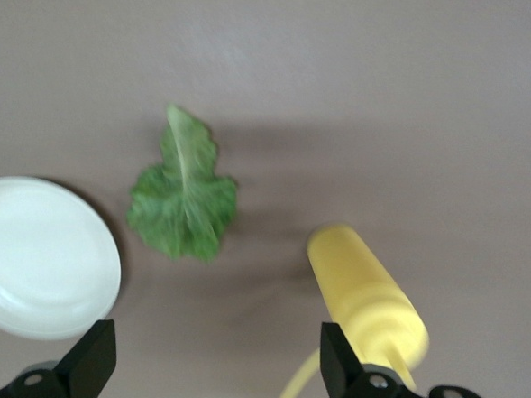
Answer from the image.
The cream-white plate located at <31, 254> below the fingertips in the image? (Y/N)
N.
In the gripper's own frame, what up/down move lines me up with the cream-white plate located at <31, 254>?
The TCP, moving up or down in the end effector's frame to center on the cream-white plate located at <31, 254>, needs to go 3.0 cm down.
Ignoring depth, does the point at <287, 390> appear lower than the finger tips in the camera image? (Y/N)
Y.
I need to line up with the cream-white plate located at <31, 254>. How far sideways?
24.2 cm left, roughly.
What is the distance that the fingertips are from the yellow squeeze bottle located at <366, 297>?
Close to 15.0 cm.
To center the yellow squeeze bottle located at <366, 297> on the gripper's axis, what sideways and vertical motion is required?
Move the gripper 10.6 cm right and 2.5 cm down.
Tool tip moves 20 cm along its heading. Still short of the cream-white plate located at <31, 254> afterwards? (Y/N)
Y
